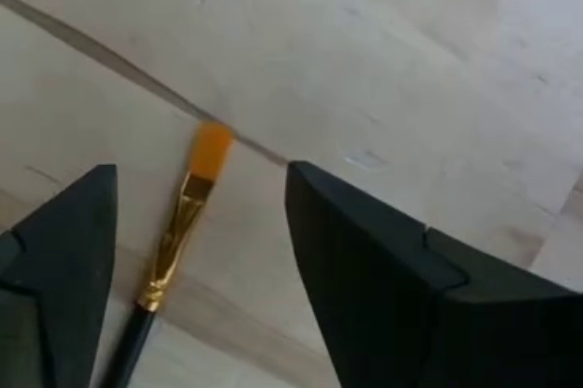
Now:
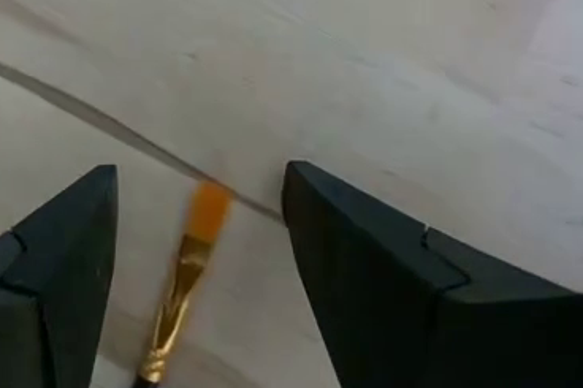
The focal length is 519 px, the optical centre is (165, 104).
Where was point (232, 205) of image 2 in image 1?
[232, 144]
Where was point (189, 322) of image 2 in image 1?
[186, 255]
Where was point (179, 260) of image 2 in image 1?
[179, 197]
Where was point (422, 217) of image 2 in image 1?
[396, 159]
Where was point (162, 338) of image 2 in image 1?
[160, 270]
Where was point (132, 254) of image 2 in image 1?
[133, 191]
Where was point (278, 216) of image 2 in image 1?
[272, 156]
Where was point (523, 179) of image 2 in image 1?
[478, 127]
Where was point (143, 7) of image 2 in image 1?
out of view
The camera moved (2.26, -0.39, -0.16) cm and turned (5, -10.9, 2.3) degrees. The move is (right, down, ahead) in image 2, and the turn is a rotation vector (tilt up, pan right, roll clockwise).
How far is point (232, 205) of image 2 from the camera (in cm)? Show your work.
Match in image 1: (232, 144)
Lens distortion: small
Without the rotation = (232, 144) rotated by (-5, 10.9, -2.3) degrees = (340, 188)
Shift in x = 340 − 232 = 108 px
Pixels from centre = 340 − 165 = 175 px
Depth = (focal length × move right − pixels from centre × move ahead) / shift = (519 × 2.26 − 175 × (-0.16)) / 108 = (1172.94 − (-28)) / 108 = 1200.94 / 108 = 11.1 cm
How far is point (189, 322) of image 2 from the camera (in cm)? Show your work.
Match in image 1: (186, 255)
Lens distortion: small
Without the rotation = (186, 255) rotated by (-5, 10.9, -2.3) degrees = (297, 308)
Shift in x = 297 − 189 = 108 px
Pixels from centre = 297 − 165 = 132 px
Depth = (focal length × move right − pixels from centre × move ahead) / shift = (519 × 2.26 − 132 × (-0.16)) / 108 = (1172.94 − (-21.12)) / 108 = 1194.06 / 108 = 11.1 cm
